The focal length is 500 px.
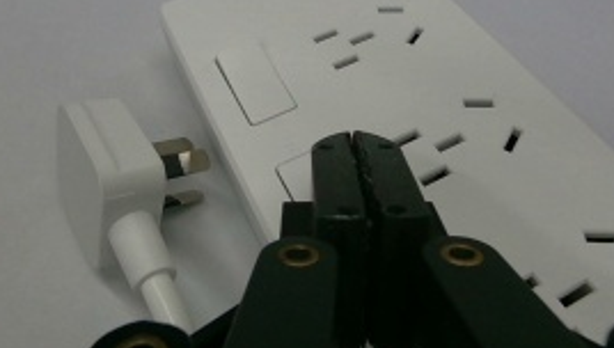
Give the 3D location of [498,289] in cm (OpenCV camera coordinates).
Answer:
(2.4, 1.4, 6.3)

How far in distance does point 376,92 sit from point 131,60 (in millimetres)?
98

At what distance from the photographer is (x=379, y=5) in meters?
0.153

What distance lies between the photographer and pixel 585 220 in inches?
4.39

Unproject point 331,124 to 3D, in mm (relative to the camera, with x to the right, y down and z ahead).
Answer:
(6, -13, 129)

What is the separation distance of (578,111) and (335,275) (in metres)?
0.127

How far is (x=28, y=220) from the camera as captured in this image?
14.8 cm

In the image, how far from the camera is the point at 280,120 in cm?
13.1

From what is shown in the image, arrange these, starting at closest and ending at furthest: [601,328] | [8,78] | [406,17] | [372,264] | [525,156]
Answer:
[372,264] < [601,328] < [525,156] < [406,17] < [8,78]

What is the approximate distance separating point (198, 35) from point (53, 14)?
86mm

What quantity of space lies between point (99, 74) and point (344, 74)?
9.5 cm

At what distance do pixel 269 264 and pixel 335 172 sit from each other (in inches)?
1.01

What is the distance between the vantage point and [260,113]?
133mm

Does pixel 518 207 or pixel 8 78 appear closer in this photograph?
pixel 518 207

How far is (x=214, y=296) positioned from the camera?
133 mm

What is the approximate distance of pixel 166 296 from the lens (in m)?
0.111

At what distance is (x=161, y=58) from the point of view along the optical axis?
180 mm

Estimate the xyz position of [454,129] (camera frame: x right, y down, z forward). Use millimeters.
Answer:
(38, -11, 126)

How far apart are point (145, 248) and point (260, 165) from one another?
0.108 ft

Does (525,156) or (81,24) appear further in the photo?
(81,24)

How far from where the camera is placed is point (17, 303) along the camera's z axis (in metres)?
0.135

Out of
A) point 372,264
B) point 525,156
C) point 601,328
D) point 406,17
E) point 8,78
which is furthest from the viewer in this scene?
point 8,78

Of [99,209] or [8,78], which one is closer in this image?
[99,209]
